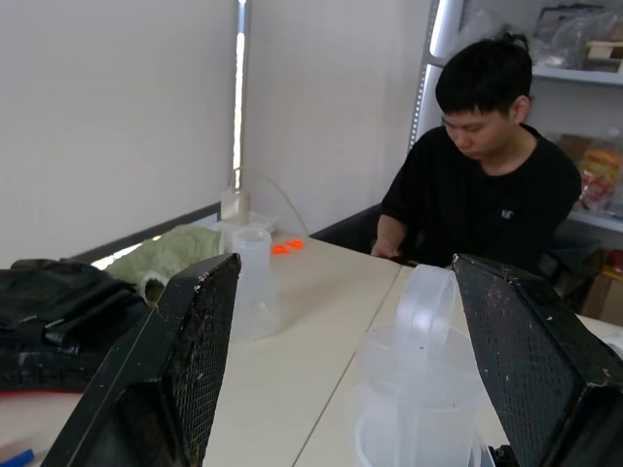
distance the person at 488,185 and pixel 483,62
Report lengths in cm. 29.2 centimeters
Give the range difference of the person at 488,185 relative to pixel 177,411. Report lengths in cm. 87.1 centimeters
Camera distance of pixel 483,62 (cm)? 77.2 centimeters
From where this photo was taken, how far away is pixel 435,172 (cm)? 100.6 centimeters
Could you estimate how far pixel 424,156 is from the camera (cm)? 102.2 centimeters
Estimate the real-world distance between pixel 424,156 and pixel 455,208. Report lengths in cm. 16.1 centimeters
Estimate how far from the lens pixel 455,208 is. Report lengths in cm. 99.2 centimeters
